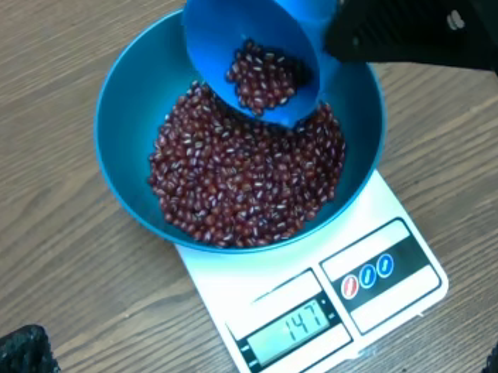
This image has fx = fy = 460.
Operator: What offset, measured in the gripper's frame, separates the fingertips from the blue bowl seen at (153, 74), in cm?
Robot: Left 8.3cm / up 0.7cm / forward 23.6cm.
